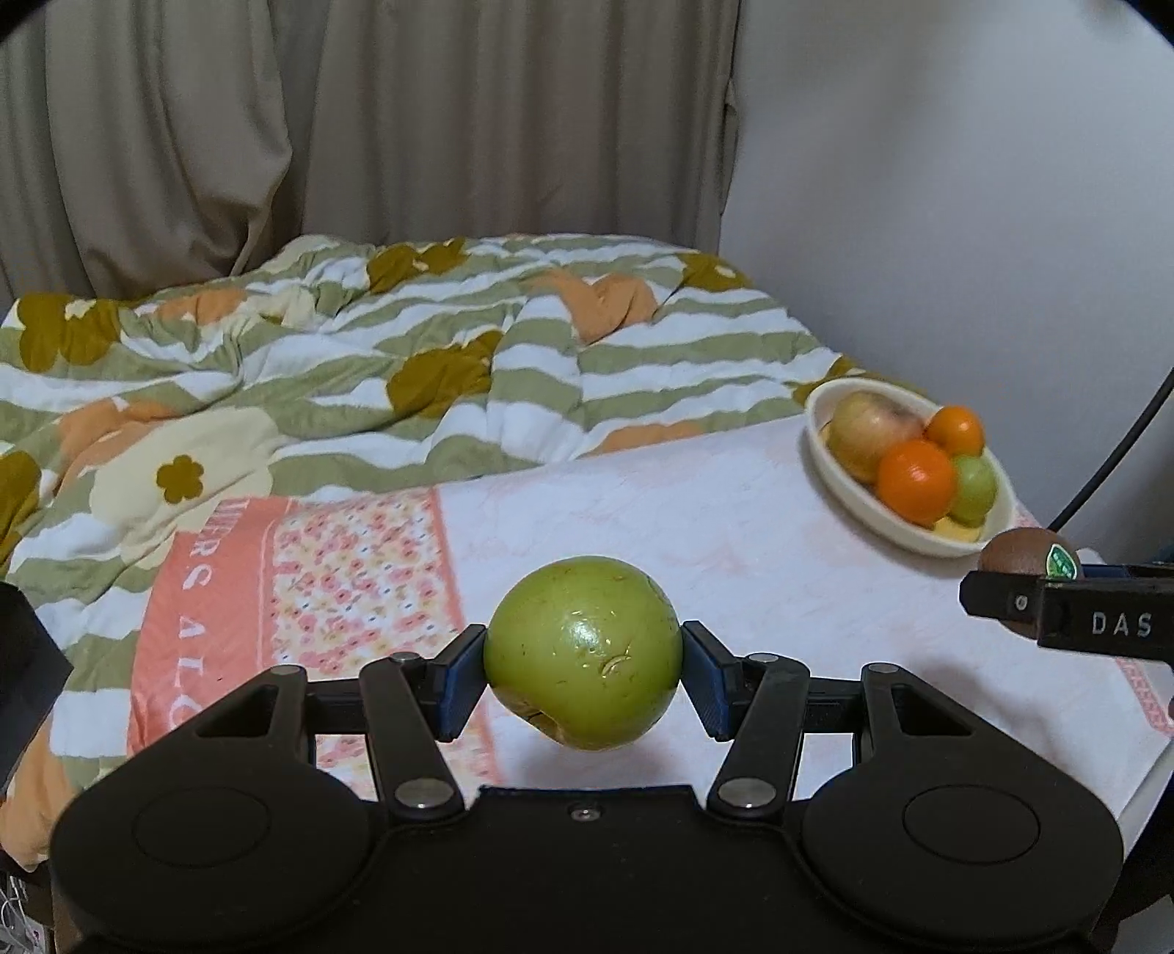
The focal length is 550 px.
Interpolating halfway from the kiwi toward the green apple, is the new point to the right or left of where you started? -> left
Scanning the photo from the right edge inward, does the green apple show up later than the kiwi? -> yes
